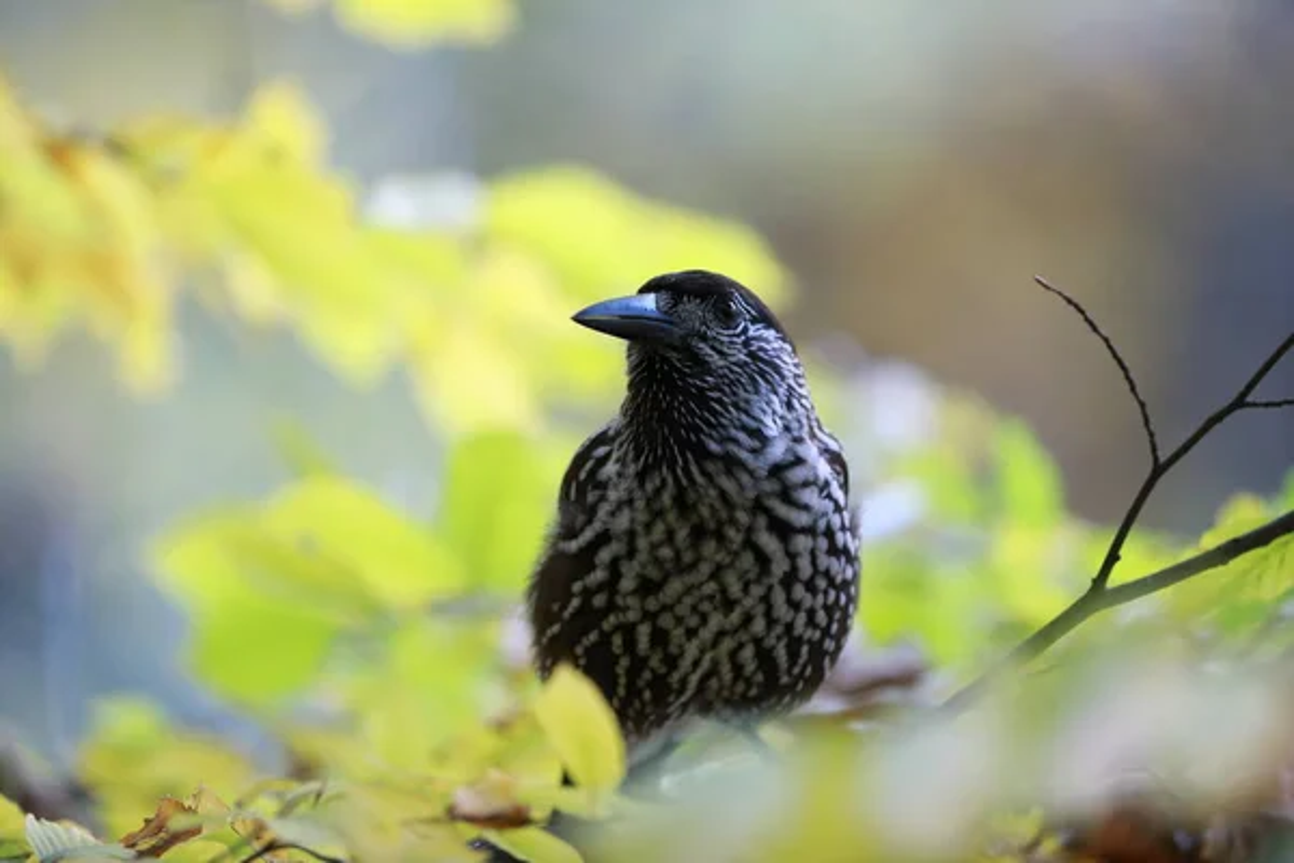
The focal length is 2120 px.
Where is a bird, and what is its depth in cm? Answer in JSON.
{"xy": [699, 521], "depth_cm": 70.4}
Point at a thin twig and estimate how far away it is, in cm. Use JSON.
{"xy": [1180, 456], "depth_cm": 57.0}
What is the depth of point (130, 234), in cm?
76.1
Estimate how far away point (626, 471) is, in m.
0.726
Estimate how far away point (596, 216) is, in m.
0.827
